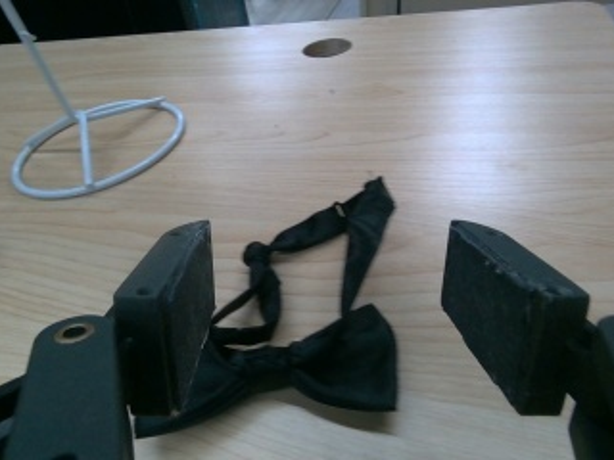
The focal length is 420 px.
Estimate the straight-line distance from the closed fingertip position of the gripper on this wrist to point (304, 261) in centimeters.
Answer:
9.8

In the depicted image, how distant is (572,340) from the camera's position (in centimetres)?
7.0

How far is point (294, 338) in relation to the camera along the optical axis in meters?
0.178

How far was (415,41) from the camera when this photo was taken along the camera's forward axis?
0.392 meters

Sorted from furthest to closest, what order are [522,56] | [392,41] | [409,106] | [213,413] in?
[392,41] > [522,56] > [409,106] > [213,413]

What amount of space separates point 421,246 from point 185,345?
152 millimetres

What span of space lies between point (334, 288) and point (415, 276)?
3.7 cm

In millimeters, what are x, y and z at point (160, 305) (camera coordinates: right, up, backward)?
(-24, -13, -68)

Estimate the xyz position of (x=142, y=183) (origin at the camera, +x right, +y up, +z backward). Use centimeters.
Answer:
(-11.2, 3.2, -28.1)

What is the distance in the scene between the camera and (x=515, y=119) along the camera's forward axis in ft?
0.902

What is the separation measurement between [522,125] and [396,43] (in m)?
0.177

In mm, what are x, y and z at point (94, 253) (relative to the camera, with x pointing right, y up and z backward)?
(-122, -14, -236)

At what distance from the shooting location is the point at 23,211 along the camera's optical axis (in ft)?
0.908

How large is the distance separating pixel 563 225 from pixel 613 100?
0.133 meters

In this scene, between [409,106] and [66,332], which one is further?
[409,106]

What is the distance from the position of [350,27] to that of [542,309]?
439 mm

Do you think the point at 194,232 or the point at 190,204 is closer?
the point at 194,232

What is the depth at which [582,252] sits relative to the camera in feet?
0.627

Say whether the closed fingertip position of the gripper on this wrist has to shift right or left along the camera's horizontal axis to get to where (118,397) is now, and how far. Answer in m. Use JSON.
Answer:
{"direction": "left", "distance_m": 0.031}

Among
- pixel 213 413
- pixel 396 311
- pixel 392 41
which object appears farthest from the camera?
pixel 392 41

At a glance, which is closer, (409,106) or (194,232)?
(194,232)

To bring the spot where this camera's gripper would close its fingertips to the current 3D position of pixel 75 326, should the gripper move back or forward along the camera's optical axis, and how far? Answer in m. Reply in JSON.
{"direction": "back", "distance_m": 0.046}

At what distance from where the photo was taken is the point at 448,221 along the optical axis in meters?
0.217

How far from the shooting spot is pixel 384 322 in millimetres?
163

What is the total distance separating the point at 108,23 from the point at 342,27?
1.163 metres

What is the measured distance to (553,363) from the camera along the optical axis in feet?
0.233

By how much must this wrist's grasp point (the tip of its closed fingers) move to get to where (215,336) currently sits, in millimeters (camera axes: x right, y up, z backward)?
(-43, -36, -54)
